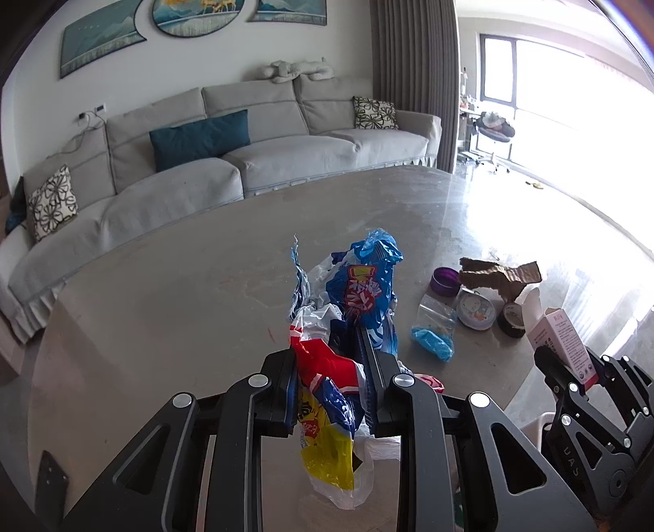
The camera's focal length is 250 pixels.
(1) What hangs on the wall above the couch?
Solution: Three pictures
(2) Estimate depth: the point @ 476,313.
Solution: 26.8 cm
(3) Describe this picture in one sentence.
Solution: Black gripper jaws hold a bunch of colourful crumpled wrappers over a grey table with small items on it, in a living room with a long grey sofa, wall art and a bright window.
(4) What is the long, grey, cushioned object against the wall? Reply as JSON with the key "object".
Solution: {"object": "sofa"}
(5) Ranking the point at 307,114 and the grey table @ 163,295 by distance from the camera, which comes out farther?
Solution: the point at 307,114
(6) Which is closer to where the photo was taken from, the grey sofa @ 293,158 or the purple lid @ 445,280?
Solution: the purple lid
